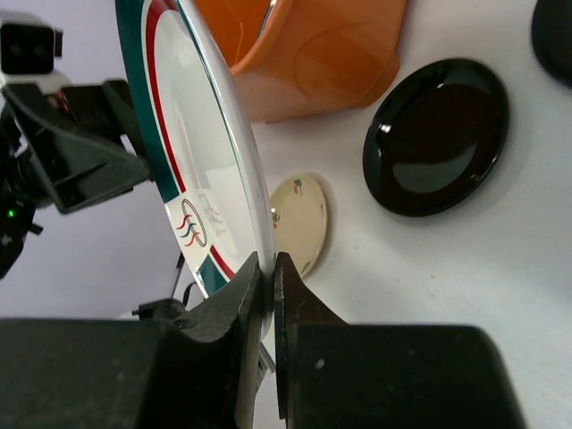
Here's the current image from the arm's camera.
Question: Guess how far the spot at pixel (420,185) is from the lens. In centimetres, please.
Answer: 33 centimetres.

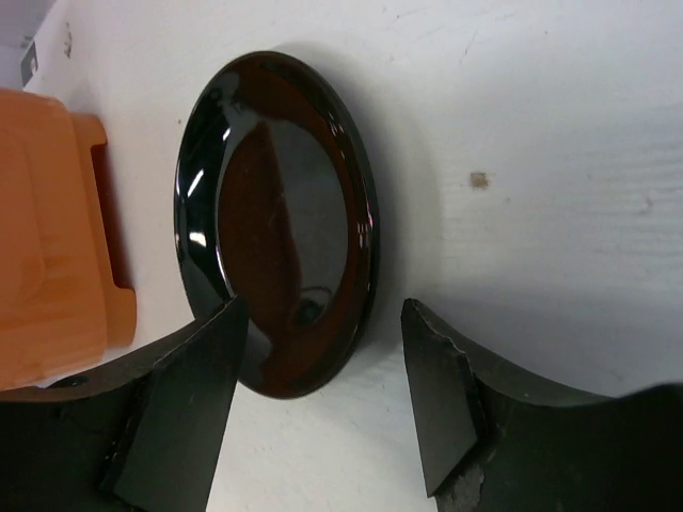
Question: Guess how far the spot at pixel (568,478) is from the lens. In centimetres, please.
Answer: 5 centimetres.

